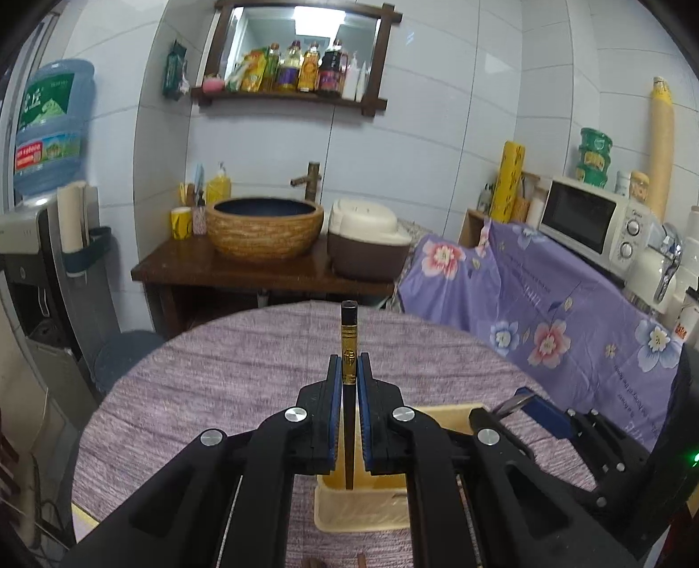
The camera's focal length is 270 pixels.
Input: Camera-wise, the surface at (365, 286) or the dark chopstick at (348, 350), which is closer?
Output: dark chopstick at (348, 350)
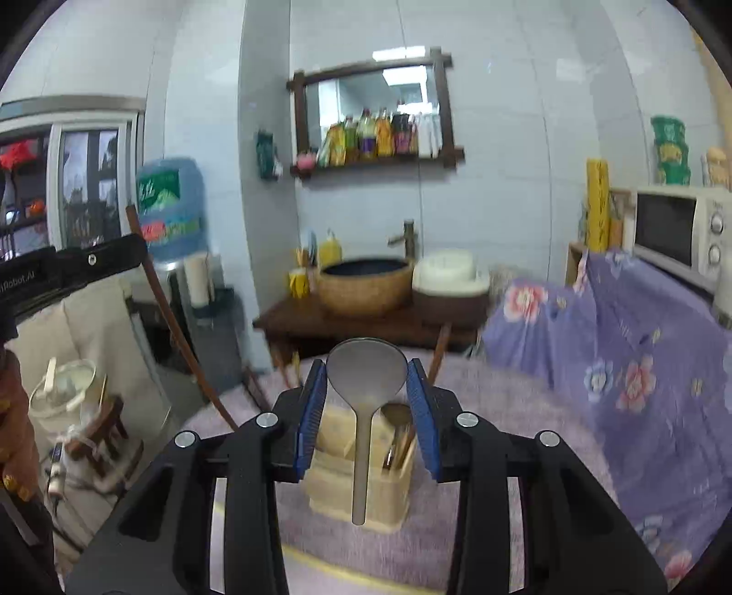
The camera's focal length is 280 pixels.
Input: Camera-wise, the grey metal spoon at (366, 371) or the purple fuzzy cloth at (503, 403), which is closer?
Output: grey metal spoon
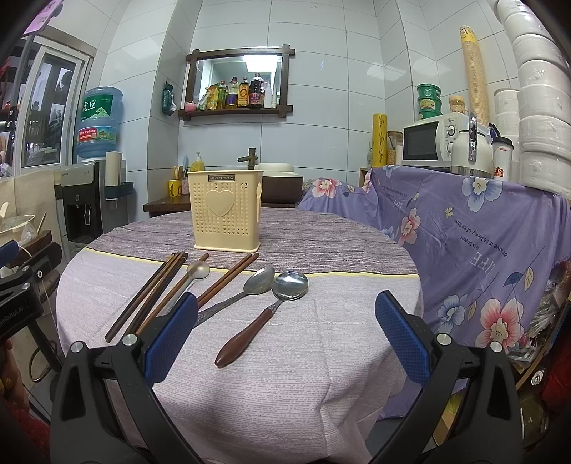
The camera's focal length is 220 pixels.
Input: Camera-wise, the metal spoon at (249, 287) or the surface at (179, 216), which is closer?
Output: metal spoon at (249, 287)
